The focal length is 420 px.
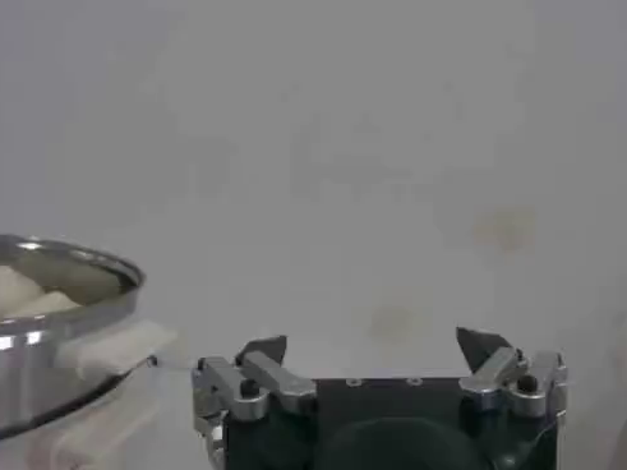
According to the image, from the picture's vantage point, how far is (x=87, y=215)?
707 millimetres

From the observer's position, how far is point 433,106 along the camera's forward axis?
1.961 feet

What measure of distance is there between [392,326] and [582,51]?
1.561 feet

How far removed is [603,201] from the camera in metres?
0.565

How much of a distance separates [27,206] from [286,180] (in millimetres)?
423

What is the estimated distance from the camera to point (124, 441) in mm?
310

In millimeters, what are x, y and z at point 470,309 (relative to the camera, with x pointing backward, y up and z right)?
(-616, -113, 237)

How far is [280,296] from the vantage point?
666 mm

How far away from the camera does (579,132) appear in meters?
0.563

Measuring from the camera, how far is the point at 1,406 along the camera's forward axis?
0.877 feet

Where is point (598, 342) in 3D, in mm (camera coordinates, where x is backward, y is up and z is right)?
(-586, -162, 426)

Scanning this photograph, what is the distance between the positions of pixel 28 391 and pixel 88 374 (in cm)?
3.3

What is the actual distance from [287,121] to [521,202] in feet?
1.192

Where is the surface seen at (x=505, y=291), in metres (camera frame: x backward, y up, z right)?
(-0.604, -0.085, 0.286)

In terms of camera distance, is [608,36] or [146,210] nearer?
[608,36]

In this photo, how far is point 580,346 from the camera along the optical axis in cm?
59.2

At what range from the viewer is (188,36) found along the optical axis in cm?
66.2

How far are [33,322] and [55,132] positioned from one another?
0.539 meters

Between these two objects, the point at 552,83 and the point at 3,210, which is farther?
the point at 3,210

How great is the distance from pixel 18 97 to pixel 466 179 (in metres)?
0.706

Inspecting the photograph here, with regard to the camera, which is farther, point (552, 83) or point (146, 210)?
point (146, 210)
